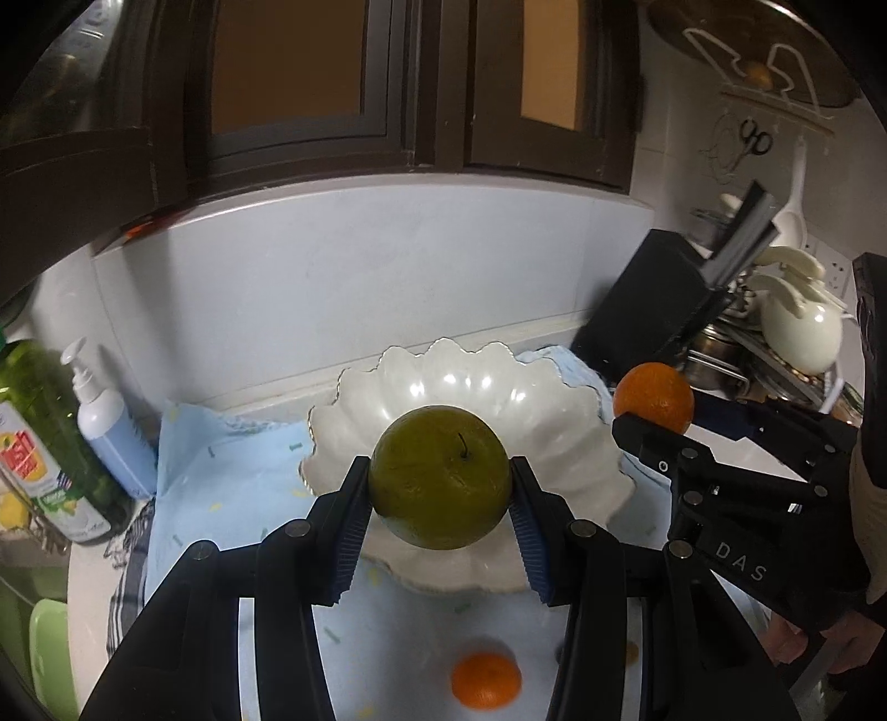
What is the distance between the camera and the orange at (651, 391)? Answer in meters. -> That's 0.139 m.
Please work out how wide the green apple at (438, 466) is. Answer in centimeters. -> I'd estimate 4.2 cm.
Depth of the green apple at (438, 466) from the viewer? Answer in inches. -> Approximately 3.6 in.
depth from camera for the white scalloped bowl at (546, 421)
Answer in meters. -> It's roughly 0.350 m from the lens.
